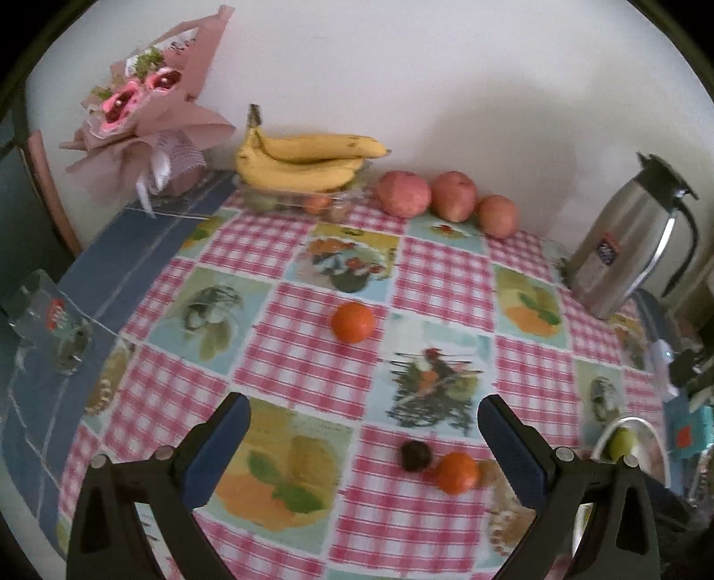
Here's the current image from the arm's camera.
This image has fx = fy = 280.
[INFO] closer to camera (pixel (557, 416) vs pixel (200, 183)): Pixel (557, 416).
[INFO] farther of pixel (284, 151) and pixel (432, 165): Pixel (432, 165).
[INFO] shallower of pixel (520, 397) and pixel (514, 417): Pixel (514, 417).
